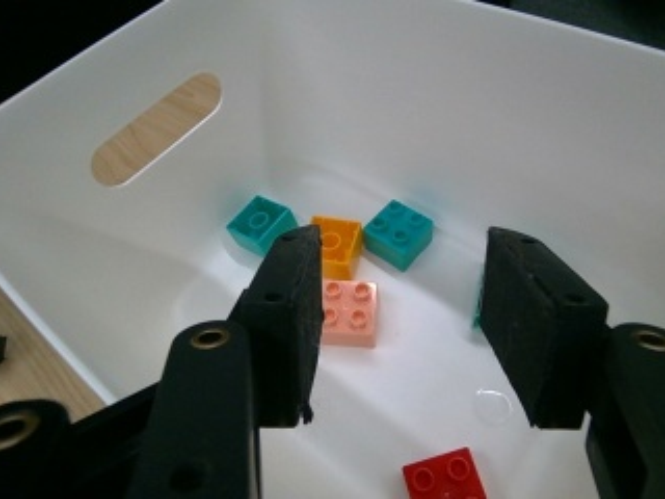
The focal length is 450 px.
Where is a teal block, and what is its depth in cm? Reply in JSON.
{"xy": [264, 219], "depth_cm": 28.9}
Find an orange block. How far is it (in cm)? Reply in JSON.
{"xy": [348, 296], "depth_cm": 25.6}
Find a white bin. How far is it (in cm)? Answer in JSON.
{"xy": [541, 129], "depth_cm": 19.7}
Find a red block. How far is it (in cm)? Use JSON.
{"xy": [443, 475], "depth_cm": 19.7}
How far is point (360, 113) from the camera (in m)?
0.26
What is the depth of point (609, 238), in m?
0.21
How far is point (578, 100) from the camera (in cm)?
17.7
